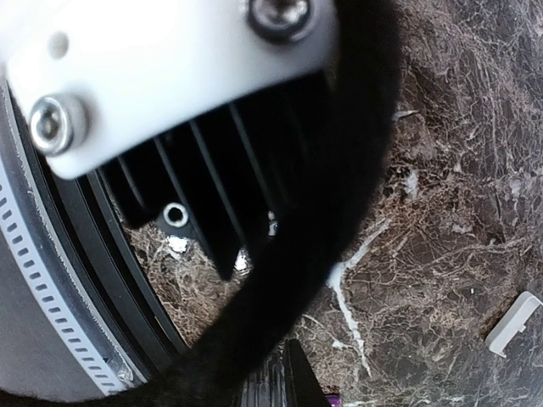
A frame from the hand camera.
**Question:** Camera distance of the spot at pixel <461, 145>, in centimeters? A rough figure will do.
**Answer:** 14

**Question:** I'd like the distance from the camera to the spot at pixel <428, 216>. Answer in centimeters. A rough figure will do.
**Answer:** 15

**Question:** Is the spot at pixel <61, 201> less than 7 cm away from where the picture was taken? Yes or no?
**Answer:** No

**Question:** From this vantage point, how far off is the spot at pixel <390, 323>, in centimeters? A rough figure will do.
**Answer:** 17

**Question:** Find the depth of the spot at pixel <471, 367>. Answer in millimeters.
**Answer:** 178

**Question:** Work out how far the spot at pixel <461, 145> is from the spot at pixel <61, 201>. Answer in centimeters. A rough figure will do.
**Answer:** 25

